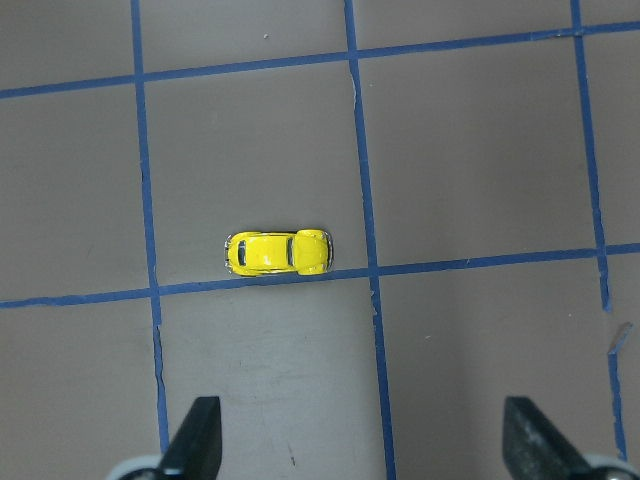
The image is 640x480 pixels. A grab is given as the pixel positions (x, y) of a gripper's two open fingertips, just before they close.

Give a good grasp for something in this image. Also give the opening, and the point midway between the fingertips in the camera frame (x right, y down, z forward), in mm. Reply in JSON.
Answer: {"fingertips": [[278, 224], [278, 282]], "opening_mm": 62, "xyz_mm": [-48, 12, 496]}

